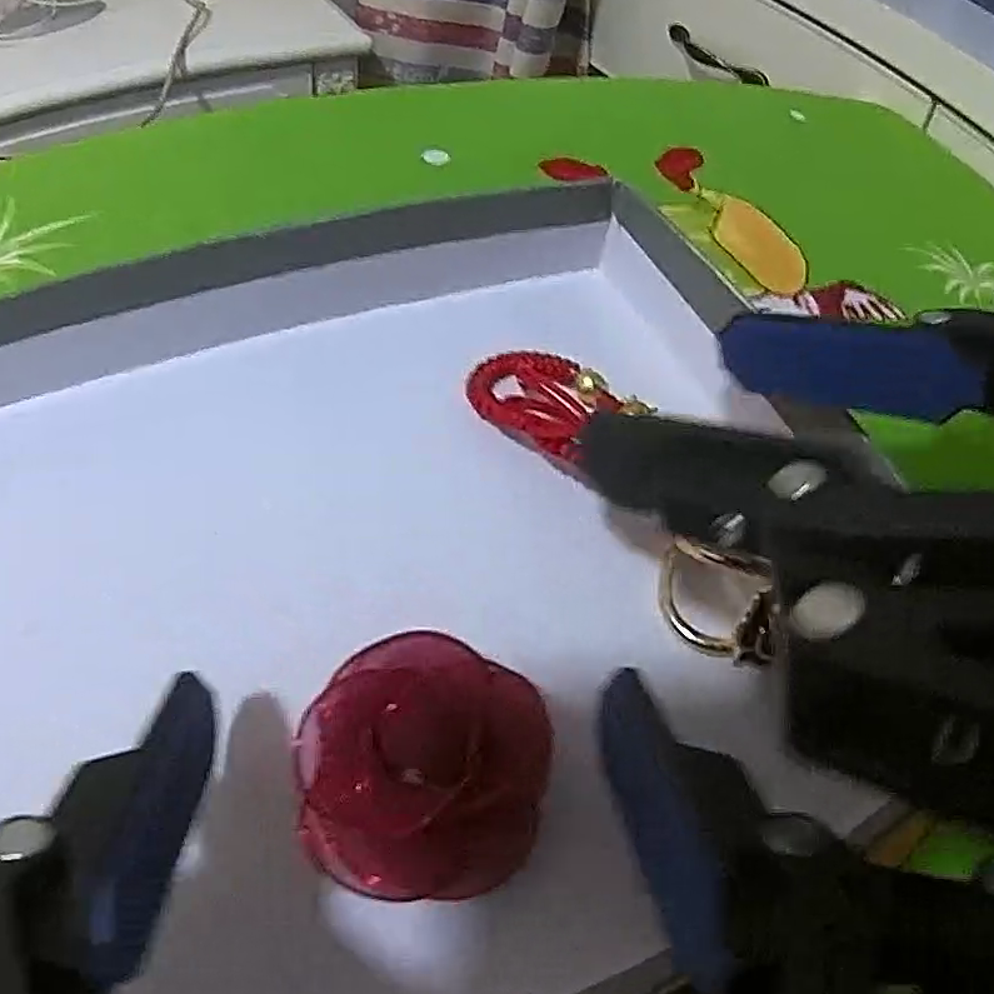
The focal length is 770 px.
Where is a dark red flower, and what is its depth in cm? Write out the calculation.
Position in the image: (421, 754)
Edge pixels: (296, 766), (549, 766)
Span in pixels = 549 - 296 = 253 px
Physical span ≈ 4.0 cm
Distance = focal length * physical span / span in pixels = 770 * 4.0 / 253 = 12.2 cm
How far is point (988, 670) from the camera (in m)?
0.053
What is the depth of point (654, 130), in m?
0.294
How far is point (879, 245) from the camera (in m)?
0.259
